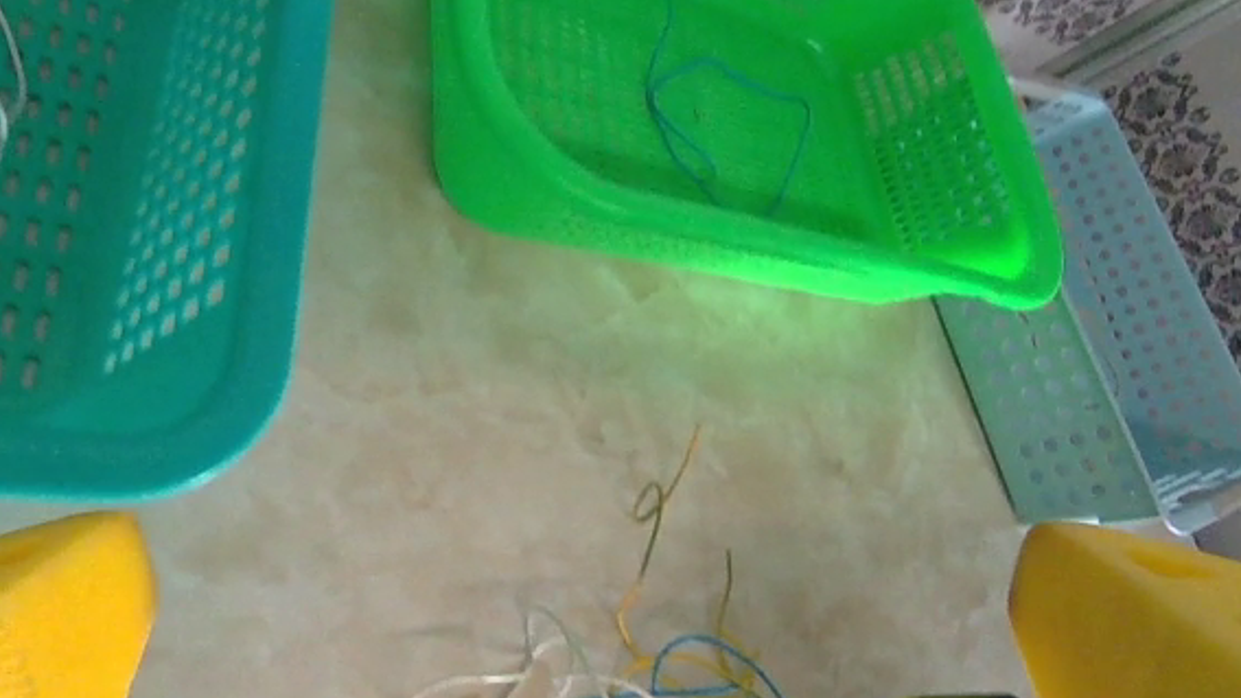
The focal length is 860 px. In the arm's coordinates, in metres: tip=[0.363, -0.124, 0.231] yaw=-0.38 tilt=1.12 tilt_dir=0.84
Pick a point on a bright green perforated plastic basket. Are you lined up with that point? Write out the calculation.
Bright green perforated plastic basket: at (611, 208)
Spot straight below the gripper: (146, 686)
Error right in the image ≈ 0.092 m
Error up in the image ≈ 0.145 m
Image right, in the arm's axes = (cos(yaw), sin(yaw)) = (cos(-0.38), sin(-0.38)) = (0.929, -0.371)
Image up, in the arm's axes = (-sin(yaw), cos(yaw)) = (0.371, 0.929)
Move = error right · image right + error up · image up = 0.092 · (0.929, -0.371) + 0.145 · (0.371, 0.929) = (0.139, 0.101) m
New position = tip + move = (0.363, -0.124) + (0.139, 0.101) = (0.502, -0.023) m
Distance to move = √(0.139² + 0.101²) = 0.172 m
Lined up (within 0.02 m)? 0.172 ≥ 0.02, so no
